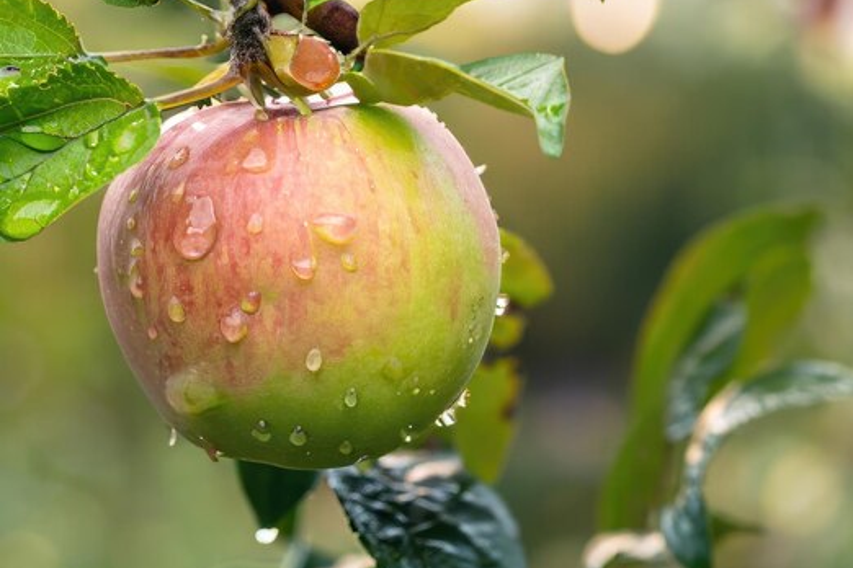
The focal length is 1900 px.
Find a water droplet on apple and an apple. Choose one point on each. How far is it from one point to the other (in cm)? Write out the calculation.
Water droplet on apple: pixel (198, 230), depth ≈ 32.8 cm
Apple: pixel (301, 279), depth ≈ 32.6 cm
Difference in the image plane ≈ 2.0 cm
Depth difference = 32.8 − 32.6 = 0.2 cm
Total distance = √(difference in the image plane² + depth difference²) = √(2.0² + 0.2²) = 2.0 cm
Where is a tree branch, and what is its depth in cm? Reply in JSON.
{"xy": [294, 2], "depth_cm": 34.9}
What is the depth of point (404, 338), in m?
0.332
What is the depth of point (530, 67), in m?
0.329
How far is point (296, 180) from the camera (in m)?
0.328
